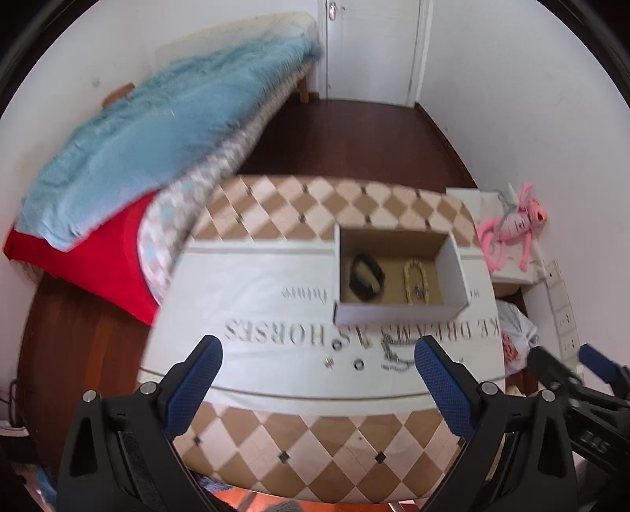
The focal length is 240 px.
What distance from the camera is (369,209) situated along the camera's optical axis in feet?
1.485

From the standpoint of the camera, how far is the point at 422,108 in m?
1.737

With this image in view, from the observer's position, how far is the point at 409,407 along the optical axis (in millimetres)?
263

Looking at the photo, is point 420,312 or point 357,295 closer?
point 420,312

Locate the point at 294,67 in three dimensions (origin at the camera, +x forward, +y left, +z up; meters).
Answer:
(1.057, 0.132, 1.173)

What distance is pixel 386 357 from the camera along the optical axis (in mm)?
304

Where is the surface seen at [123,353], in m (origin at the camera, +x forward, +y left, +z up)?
(0.702, 0.789, -0.348)

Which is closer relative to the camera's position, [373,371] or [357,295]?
[373,371]

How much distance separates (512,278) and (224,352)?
34.64 inches

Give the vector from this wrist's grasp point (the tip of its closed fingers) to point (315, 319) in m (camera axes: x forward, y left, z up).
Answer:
(0.207, 0.001, -0.038)

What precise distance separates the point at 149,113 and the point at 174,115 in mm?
88

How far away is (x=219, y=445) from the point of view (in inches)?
9.26

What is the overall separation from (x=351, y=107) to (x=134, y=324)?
7.372ft

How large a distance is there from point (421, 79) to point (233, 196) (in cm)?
230.2

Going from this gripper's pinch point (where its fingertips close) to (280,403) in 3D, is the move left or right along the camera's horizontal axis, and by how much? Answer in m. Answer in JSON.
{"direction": "left", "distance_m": 0.046}

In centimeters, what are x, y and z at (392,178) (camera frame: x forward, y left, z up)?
(122.6, -41.8, 49.1)

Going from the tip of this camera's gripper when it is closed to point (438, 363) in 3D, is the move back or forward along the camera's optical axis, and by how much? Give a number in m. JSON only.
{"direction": "back", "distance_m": 0.047}

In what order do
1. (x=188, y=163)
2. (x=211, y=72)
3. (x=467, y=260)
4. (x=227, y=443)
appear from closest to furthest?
(x=227, y=443), (x=467, y=260), (x=188, y=163), (x=211, y=72)

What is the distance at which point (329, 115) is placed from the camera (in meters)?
1.692

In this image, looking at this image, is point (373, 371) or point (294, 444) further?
point (373, 371)

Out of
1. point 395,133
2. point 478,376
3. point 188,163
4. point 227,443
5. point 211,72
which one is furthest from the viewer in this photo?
point 395,133

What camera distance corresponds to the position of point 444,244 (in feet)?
1.130

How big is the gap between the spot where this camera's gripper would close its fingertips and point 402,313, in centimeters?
19.6

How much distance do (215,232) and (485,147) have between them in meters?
1.330

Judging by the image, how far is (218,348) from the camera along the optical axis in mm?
103

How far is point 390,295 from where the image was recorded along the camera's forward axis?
354mm

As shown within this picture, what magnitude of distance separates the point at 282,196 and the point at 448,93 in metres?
1.671
